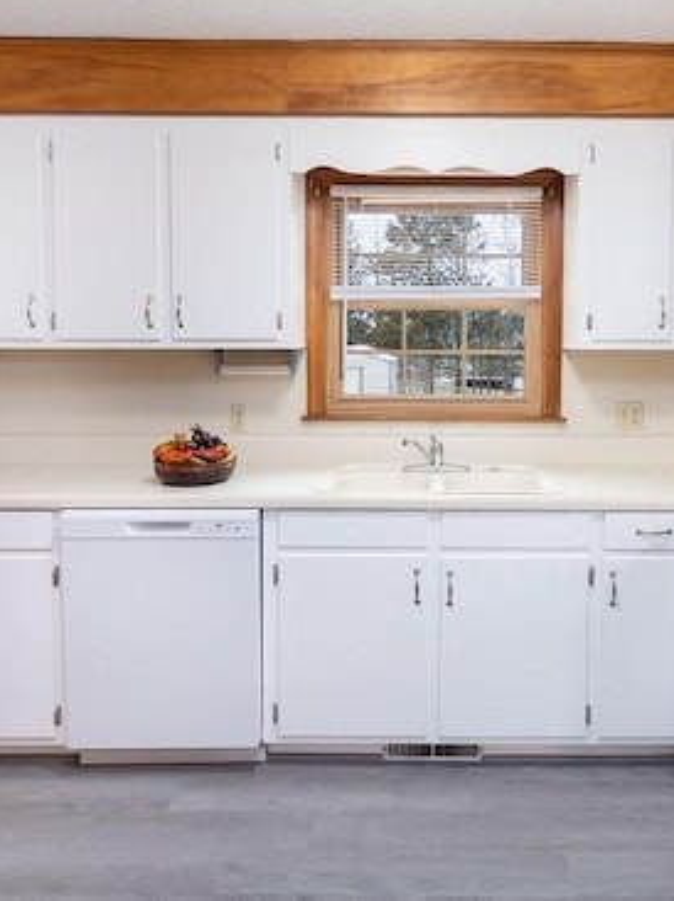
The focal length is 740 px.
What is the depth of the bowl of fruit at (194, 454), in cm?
240.7
